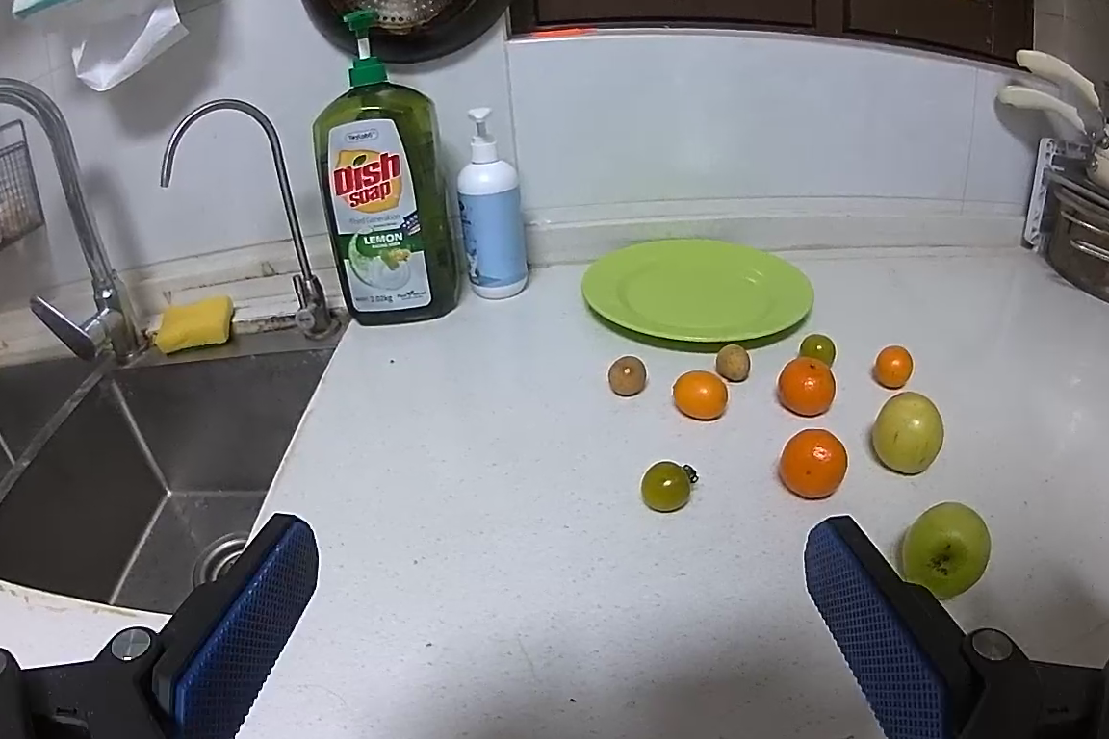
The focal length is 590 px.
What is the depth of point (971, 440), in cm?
35.0
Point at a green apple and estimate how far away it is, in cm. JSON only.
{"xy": [944, 550], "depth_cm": 23.4}
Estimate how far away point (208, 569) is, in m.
0.556
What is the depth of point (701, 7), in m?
0.587
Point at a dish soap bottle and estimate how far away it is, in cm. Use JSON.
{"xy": [377, 151], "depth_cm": 46.8}
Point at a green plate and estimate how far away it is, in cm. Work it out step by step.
Location: (672, 291)
Edges: (582, 292), (812, 292)
Apparent span = 812 − 582 = 230 px
Actual span ≈ 21.8 cm
Depth = focal length × actual span / apparent span = 590 × 21.8 / 230 = 55.9 cm
